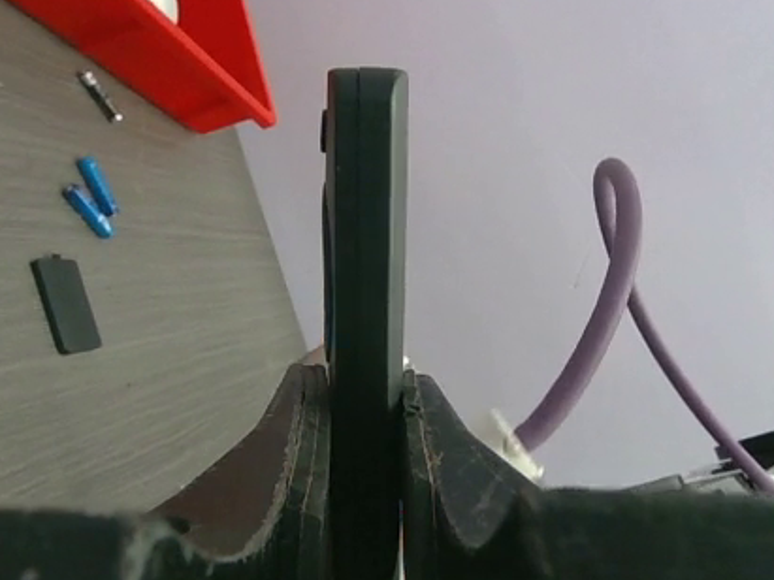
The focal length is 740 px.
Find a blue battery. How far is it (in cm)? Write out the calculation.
Location: (72, 193)
Edges: (67, 187), (112, 237)
Span in pixels = sqrt((112 - 67)^2 + (237 - 187)^2) = 67 px
True span: about 4.3 cm
Distance = focal length * true span / span in pixels = 740 * 4.3 / 67 = 47.5 cm
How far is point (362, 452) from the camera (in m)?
0.119
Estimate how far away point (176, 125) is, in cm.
68.3
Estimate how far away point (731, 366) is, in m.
0.795
